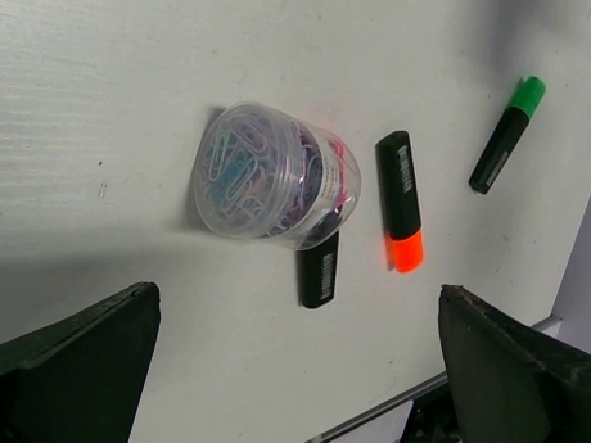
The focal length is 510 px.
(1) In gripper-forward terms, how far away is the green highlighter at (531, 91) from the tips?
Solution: 28.1 cm
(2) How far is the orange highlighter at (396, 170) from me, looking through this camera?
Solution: 32.8 cm
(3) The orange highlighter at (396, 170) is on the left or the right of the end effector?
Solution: right
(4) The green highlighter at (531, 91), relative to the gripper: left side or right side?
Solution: right
